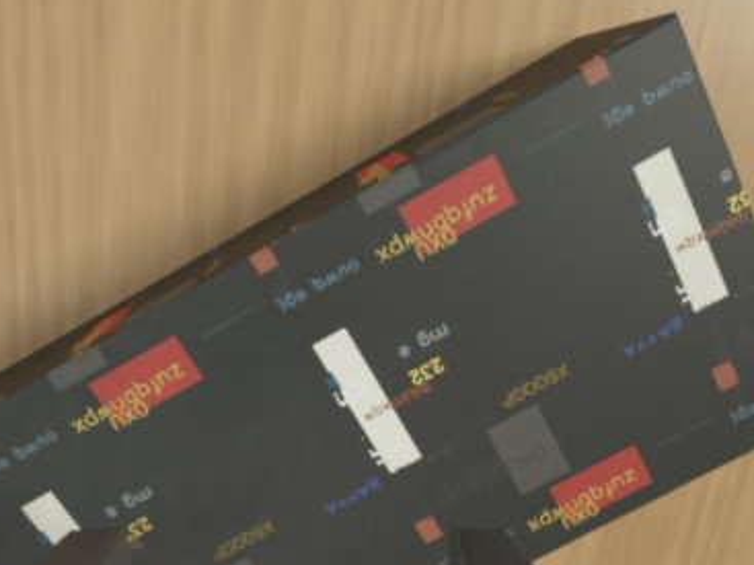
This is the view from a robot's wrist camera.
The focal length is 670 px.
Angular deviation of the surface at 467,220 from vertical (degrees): 90
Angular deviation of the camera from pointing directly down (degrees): 16
